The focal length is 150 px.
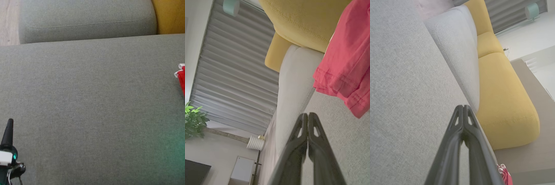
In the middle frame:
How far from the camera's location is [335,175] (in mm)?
54

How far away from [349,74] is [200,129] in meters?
3.915

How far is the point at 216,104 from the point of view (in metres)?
4.253

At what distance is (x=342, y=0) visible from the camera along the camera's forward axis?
467 mm

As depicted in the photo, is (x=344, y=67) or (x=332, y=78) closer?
(x=344, y=67)

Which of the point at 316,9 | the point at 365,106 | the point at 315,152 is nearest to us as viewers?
the point at 315,152

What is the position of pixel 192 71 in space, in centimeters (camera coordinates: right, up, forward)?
(-190.7, 47.1, 389.9)

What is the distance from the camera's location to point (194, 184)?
2.519 m

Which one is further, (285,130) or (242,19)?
(242,19)

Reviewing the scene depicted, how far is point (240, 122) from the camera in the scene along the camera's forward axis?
4389mm

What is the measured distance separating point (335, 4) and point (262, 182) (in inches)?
103.58

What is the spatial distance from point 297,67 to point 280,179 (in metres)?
0.945

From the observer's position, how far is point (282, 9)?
0.502 metres

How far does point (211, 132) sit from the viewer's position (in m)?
3.796

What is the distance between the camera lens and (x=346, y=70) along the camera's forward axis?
0.465 feet

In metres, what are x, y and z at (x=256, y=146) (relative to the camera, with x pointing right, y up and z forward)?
(-0.490, -1.306, 3.703)

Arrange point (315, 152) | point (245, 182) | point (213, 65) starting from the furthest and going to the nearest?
point (213, 65) → point (245, 182) → point (315, 152)

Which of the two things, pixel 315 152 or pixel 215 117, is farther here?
pixel 215 117

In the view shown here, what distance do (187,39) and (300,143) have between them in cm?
418.5

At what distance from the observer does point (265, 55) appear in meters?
3.848

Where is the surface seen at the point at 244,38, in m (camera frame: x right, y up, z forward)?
(-0.723, 1.224, 3.760)

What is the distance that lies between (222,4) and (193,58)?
133.1 cm

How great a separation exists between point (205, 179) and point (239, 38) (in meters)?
2.938
